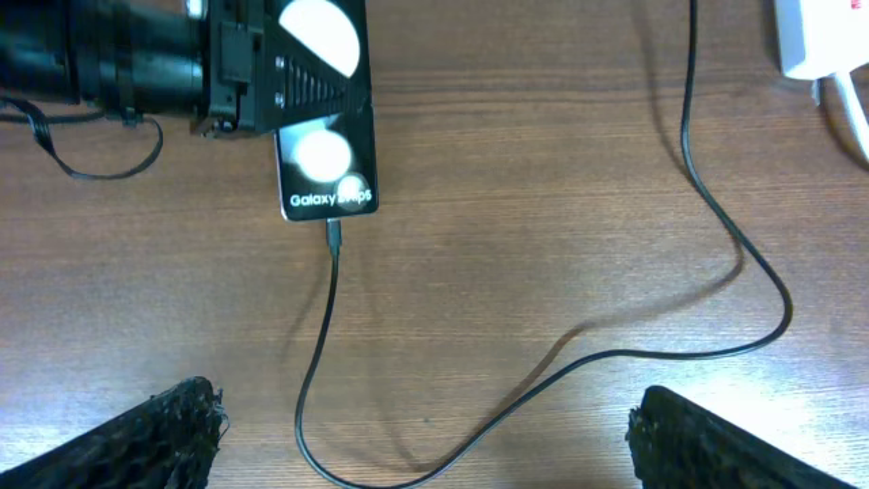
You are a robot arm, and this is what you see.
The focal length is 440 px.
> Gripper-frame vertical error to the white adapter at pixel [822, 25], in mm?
It's 83 mm up in the gripper's frame.
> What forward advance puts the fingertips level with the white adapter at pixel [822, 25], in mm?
277 mm ahead.
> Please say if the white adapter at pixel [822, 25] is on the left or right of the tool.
Confirmed: right.
